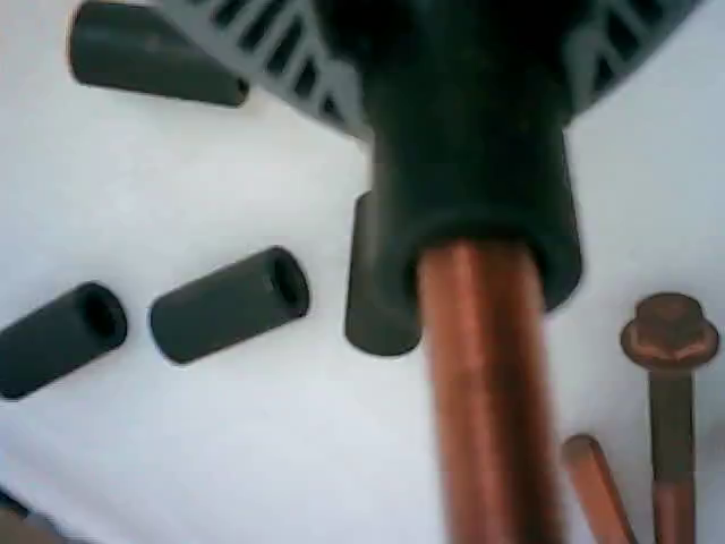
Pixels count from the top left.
What is the distance between the camera and pixel [196, 521]?
21.0 centimeters
